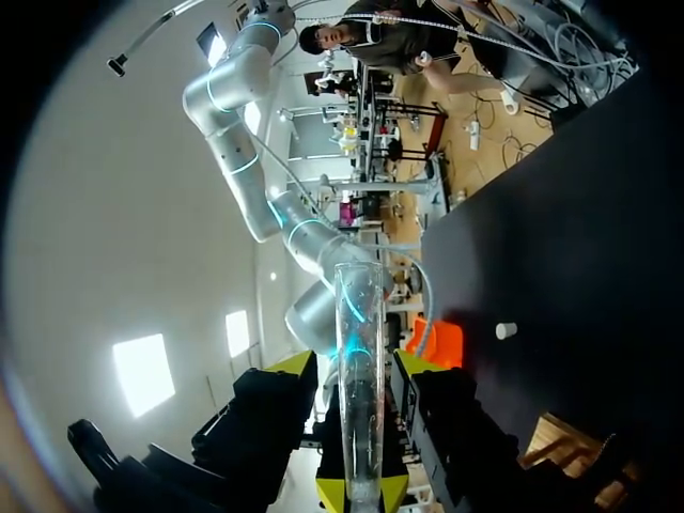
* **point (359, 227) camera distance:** 16.6 feet
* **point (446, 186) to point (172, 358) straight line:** 10.3 feet
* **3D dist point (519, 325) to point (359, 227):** 16.2 feet
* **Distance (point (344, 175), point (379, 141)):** 5.5 feet
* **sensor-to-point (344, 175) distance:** 18.1 feet
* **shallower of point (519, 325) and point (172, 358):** point (519, 325)
